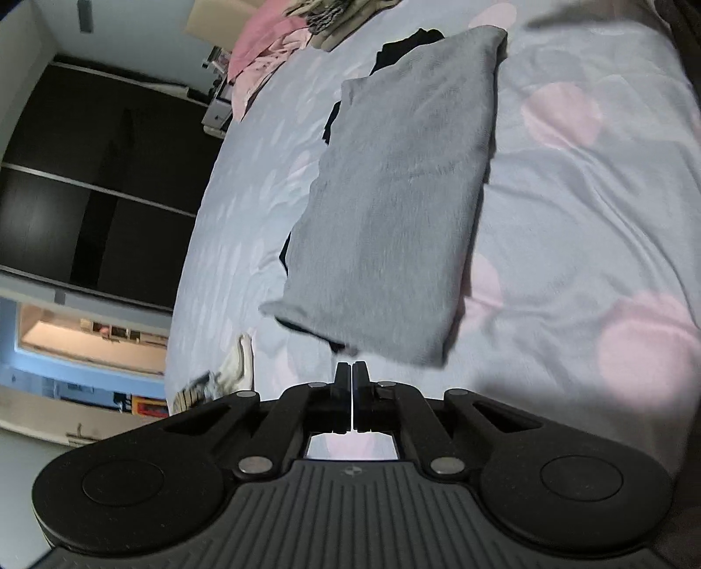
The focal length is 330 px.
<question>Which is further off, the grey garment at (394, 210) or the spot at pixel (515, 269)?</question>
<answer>the grey garment at (394, 210)</answer>
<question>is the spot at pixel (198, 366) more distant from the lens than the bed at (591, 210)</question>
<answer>yes</answer>
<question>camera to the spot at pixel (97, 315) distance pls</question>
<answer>about 1.904 m</answer>
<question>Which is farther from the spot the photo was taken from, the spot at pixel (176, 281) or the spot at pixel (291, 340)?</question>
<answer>the spot at pixel (176, 281)</answer>
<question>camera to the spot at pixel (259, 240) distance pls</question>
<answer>about 0.599 m</answer>
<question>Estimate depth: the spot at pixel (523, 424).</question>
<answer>about 0.074 m</answer>
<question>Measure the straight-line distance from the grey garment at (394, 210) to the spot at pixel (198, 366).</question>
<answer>about 0.750 m</answer>
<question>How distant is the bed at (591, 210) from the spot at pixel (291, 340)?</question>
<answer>about 0.353 m</answer>
